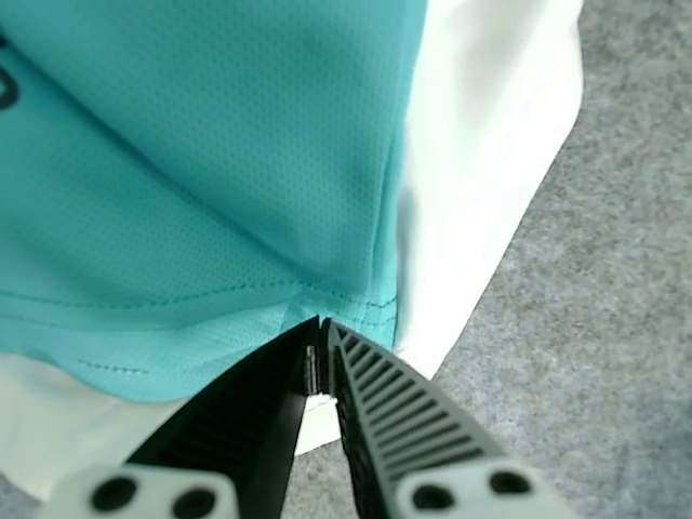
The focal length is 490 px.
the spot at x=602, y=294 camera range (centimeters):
15
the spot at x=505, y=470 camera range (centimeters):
8
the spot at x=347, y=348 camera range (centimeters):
11
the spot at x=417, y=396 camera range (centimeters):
10
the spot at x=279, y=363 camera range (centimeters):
11
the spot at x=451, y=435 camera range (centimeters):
9
